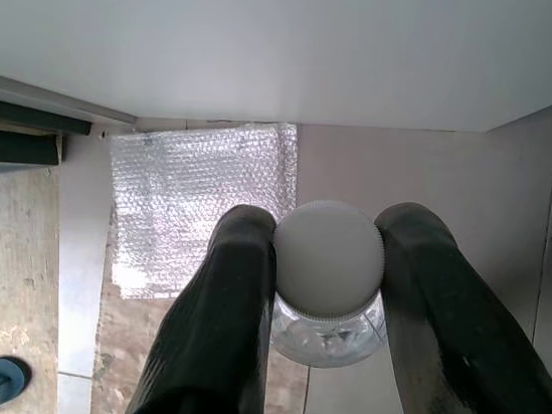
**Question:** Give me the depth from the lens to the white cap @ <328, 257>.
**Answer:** roughly 87 millimetres

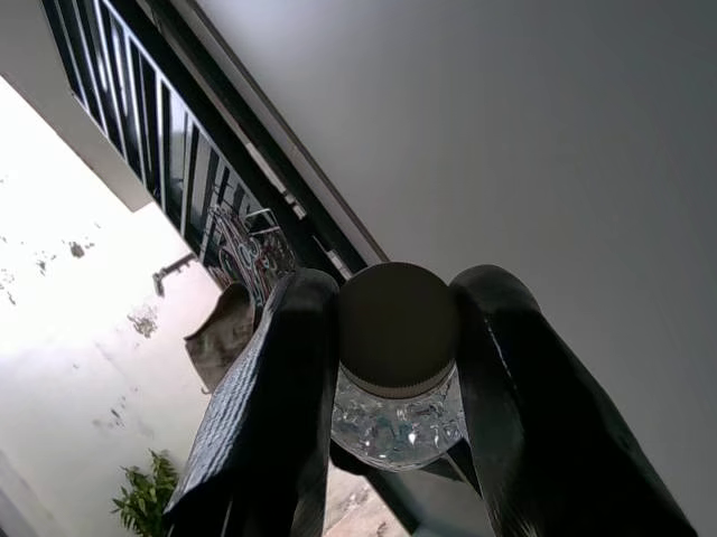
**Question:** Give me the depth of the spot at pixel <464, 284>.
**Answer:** roughly 91 millimetres

